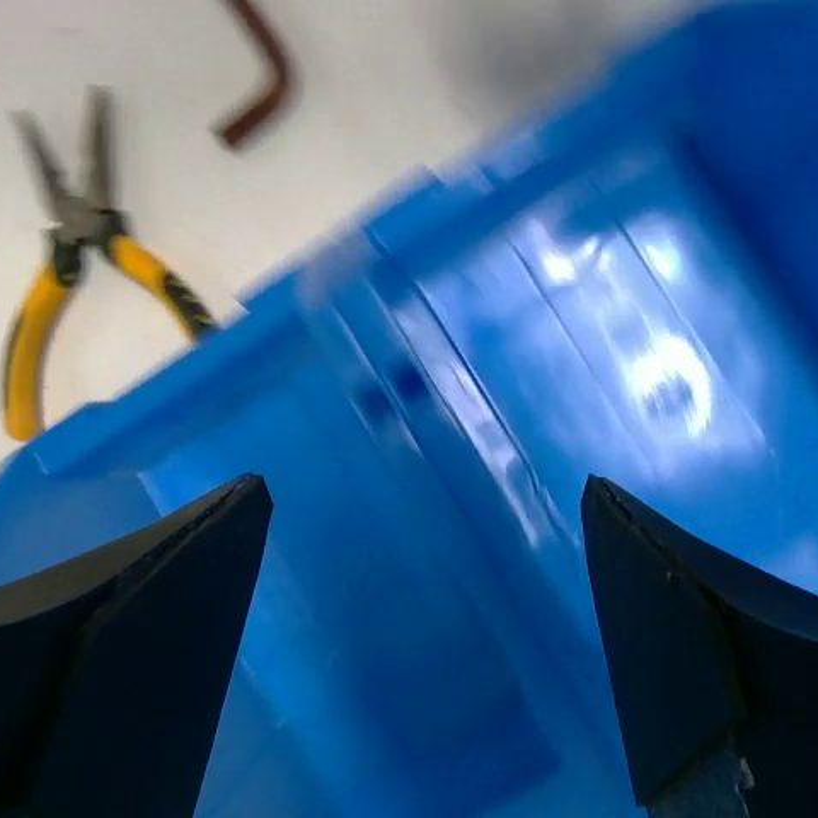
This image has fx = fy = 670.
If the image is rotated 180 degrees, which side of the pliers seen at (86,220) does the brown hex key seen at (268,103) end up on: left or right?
left
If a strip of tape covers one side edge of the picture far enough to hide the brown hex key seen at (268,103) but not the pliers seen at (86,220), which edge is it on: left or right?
right
